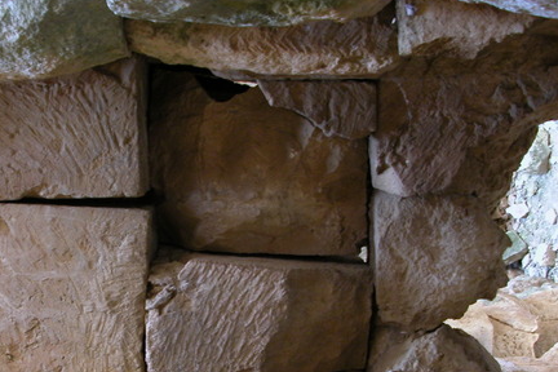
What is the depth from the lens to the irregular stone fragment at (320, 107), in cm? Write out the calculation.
Edge pixels: (261, 91), (377, 92)
True size across the view: about 30.5 cm
Size in the image = sqrt((377 - 261)^2 + (92 - 91)^2) = 116 px
Focal length: about 1040 px
Depth = focal length * true size / size in the image = 1040 * 30.5 / 116 = 273.4 cm
